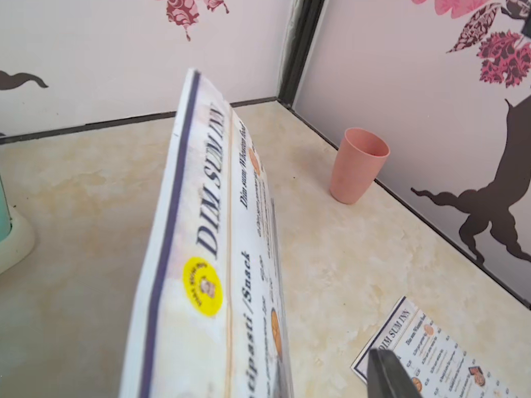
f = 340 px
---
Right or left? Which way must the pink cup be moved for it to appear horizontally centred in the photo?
left
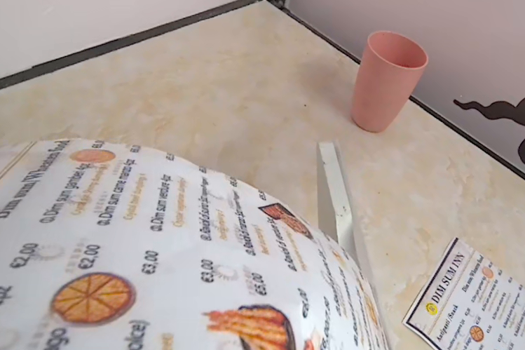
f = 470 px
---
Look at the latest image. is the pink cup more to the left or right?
right
